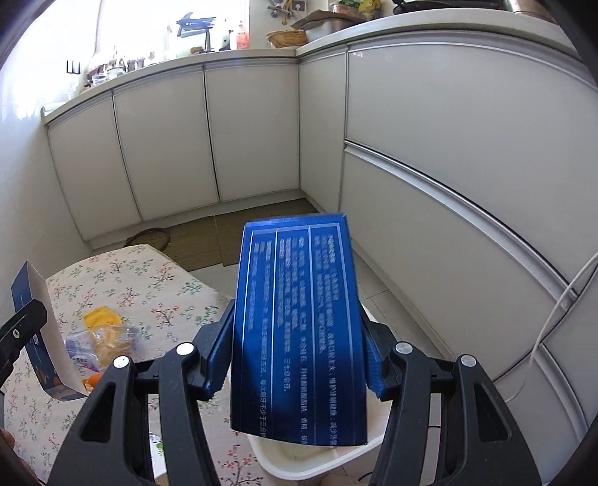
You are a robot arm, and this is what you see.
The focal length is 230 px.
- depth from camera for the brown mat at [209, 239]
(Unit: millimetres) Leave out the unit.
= 957
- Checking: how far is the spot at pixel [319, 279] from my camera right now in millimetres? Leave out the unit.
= 101
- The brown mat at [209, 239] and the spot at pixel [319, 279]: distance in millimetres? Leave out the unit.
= 937
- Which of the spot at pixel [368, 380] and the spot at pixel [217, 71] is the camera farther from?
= spot at pixel [217, 71]
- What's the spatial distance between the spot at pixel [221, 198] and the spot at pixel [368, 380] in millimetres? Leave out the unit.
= 1073
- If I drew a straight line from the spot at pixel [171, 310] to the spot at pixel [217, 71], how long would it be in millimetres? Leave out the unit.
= 895
